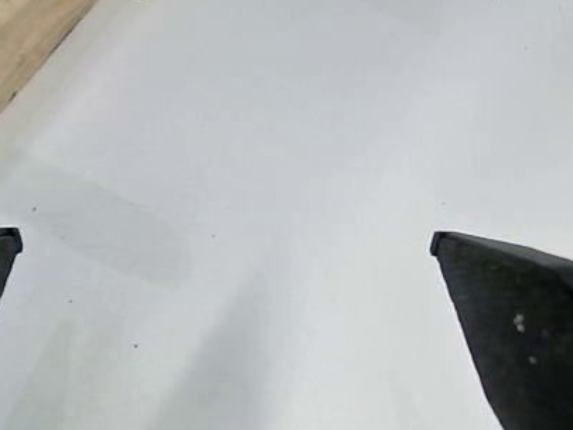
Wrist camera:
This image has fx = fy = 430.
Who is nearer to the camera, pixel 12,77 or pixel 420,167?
pixel 12,77
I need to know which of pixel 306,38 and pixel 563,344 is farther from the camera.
pixel 306,38
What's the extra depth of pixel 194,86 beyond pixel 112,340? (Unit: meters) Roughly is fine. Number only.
0.04
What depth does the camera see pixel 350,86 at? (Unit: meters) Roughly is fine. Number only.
0.19
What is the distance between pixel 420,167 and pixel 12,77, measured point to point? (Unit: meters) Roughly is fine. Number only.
0.15
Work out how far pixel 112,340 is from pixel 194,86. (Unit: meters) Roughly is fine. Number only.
0.09
